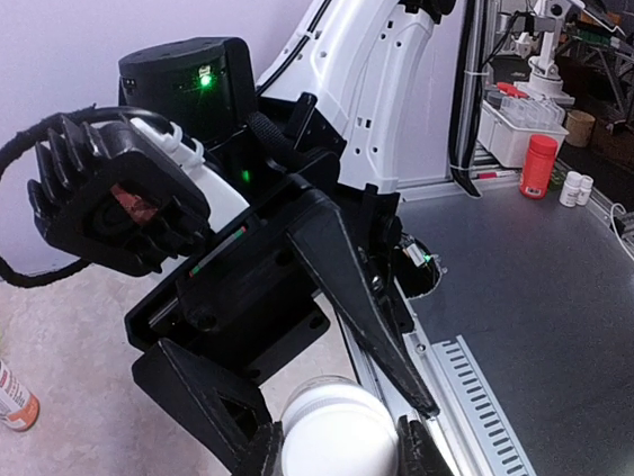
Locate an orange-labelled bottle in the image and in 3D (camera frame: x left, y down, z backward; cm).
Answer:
(2, 387), at (33.0, 15.4, -30.4)

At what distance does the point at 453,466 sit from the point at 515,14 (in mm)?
636

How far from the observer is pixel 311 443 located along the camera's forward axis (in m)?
0.080

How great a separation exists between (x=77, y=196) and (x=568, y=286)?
56.4 centimetres

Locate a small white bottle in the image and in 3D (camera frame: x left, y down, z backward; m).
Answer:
(336, 442), at (-0.004, 0.046, -0.081)

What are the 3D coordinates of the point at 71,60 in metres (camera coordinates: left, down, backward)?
(0.348, -0.250, -0.450)

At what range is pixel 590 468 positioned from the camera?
0.904 ft

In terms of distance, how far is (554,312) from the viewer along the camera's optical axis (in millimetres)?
438

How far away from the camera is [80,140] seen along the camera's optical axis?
0.081 m

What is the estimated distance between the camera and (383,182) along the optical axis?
0.378m

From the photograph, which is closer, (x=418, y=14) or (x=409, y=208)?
(x=418, y=14)

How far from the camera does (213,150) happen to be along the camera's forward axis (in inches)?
7.72

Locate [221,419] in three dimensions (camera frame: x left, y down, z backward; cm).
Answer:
(3.2, 6.0, -12.1)

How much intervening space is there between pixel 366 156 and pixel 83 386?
0.408m

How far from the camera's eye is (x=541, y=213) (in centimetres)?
60.4

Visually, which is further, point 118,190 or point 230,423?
point 230,423

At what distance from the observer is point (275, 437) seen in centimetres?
8.5

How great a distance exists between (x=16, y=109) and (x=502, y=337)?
742mm

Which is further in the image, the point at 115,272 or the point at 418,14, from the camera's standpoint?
the point at 115,272
